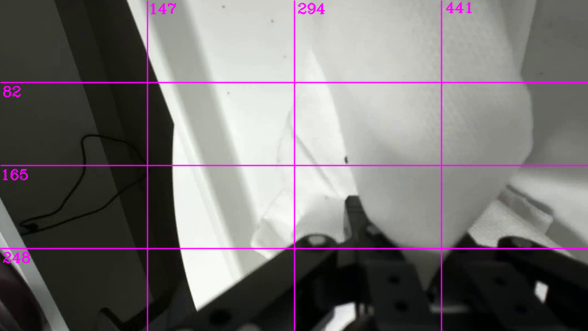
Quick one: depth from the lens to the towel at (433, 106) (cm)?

11.3 centimetres.

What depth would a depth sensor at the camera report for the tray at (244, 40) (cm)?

22.1 centimetres.

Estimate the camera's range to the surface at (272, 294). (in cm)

9.8 centimetres.

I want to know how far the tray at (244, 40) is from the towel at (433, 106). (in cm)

13.6 centimetres.

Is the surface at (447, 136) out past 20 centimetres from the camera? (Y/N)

N.

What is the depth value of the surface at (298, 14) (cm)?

19.3 centimetres.

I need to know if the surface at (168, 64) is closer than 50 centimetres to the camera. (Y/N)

Y.

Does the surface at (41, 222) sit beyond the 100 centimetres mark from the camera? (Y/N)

Y.

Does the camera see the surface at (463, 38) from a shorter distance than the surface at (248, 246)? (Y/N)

Y.

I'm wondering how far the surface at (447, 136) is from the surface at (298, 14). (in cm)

11.0 centimetres.

